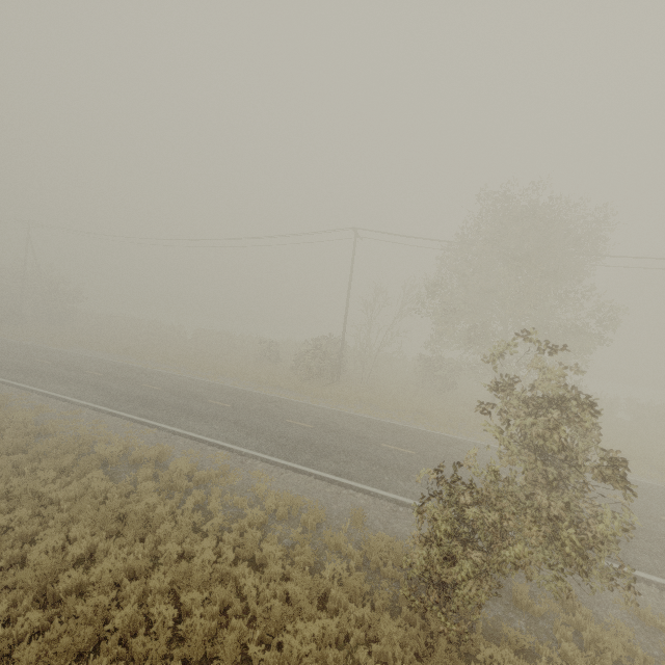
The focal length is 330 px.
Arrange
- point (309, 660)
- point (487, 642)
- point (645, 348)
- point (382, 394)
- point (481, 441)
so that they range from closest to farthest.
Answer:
point (309, 660)
point (487, 642)
point (481, 441)
point (382, 394)
point (645, 348)

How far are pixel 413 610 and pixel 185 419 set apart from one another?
12.6 m

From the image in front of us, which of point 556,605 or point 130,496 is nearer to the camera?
point 556,605

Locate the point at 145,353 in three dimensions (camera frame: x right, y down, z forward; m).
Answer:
(-16.65, 1.90, 29.69)

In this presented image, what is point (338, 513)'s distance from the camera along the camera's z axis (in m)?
10.4

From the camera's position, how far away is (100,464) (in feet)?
38.3

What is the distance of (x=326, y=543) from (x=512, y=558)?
16.5 feet

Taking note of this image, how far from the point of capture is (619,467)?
687 cm

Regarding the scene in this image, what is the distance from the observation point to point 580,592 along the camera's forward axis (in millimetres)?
8320

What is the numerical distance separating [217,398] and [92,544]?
36.7 ft

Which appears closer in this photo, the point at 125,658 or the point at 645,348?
the point at 125,658

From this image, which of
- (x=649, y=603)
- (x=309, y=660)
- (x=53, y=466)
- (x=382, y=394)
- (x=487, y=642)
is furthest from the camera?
(x=382, y=394)

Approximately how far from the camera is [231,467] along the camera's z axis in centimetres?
1252

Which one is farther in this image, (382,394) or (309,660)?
(382,394)

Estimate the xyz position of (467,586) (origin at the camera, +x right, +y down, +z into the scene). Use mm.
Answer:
(2529, 4775, 6250)

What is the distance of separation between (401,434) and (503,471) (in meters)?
4.70

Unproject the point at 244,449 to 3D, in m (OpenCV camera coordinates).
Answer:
(-3.61, 4.81, 13.69)

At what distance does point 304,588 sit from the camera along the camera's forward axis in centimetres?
739

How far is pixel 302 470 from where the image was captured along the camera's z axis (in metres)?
12.6

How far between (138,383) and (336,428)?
12807 mm

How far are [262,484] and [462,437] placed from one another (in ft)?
38.1
